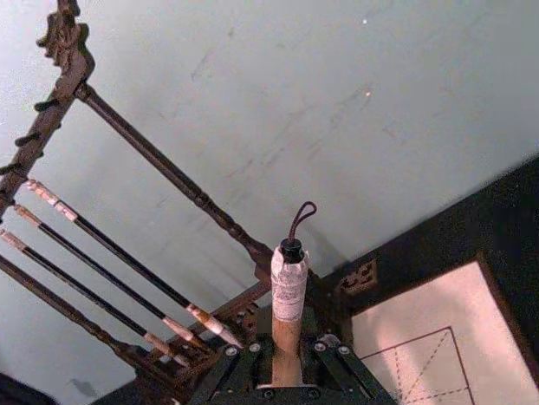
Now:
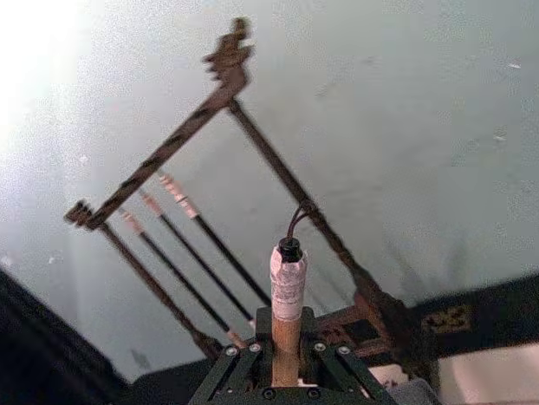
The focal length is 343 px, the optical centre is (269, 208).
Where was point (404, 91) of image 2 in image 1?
[271, 59]
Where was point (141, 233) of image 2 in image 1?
[25, 248]
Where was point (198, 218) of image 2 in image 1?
[80, 220]
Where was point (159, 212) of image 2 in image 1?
[38, 222]
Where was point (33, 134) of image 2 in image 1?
out of view
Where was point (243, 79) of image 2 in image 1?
[85, 60]
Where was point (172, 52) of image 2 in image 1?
[27, 47]
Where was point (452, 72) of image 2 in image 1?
[311, 33]
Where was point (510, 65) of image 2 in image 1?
[360, 20]
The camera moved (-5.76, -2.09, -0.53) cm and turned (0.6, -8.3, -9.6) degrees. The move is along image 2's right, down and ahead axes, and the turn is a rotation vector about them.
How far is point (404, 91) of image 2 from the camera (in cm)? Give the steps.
Same point in image 1: (271, 59)
Lens distortion: small
Corrected for the turn = (271, 59) rotated by (-0.6, 8.3, 9.6) degrees = (346, 67)
Disparity in x = 346 - 404 = -58 px
Pixels from centre = 346 - 269 = 77 px
Depth = (focal length * move right - pixels from centre * move ahead) / disparity = (343 * (-5.76) - 77 * (-0.53)) / (-58) = (-1975.68 - (-40.81)) / (-58) = -1934.87 / (-58) = 33.4 cm
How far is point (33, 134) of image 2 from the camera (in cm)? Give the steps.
Same point in image 1: out of view, so can't triangulate
Depth ≈ 57.8 cm
